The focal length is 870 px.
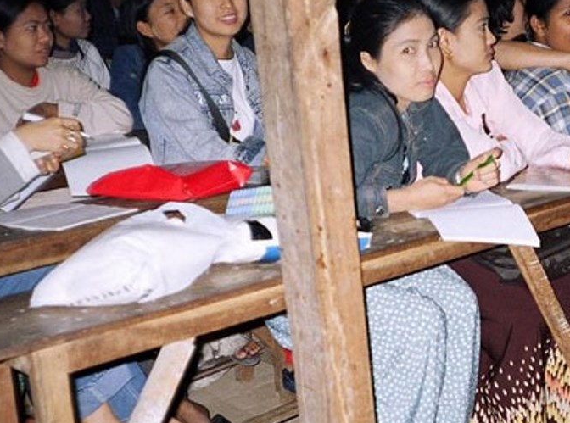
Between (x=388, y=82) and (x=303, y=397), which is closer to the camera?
(x=303, y=397)

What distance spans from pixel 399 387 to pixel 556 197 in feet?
2.13

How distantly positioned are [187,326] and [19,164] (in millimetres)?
758

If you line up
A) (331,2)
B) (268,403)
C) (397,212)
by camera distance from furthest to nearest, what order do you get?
(268,403)
(397,212)
(331,2)

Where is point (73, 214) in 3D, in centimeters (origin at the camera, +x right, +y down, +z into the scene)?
(-57, 1, 236)

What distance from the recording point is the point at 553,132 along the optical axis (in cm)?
291

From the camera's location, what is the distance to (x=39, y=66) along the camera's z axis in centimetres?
342

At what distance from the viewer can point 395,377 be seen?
2.24 meters

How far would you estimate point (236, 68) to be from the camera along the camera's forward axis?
10.4ft

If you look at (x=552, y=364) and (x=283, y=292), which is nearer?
(x=283, y=292)

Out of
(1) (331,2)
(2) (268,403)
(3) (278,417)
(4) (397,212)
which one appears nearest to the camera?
(1) (331,2)

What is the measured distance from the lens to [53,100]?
135 inches

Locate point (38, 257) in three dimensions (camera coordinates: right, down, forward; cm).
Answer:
(-61, 11, 216)

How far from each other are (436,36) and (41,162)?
121 centimetres

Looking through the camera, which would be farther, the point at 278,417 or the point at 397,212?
the point at 278,417

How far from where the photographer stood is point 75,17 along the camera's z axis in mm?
4423

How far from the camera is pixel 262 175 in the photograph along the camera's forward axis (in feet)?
8.64

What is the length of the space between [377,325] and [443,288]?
0.26 metres

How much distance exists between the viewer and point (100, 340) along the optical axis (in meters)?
1.60

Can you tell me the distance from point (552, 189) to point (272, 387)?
1.57 meters

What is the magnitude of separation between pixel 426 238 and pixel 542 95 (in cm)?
129

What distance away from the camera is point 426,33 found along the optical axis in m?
2.53

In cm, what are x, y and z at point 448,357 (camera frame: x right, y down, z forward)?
(44, 40, 237)
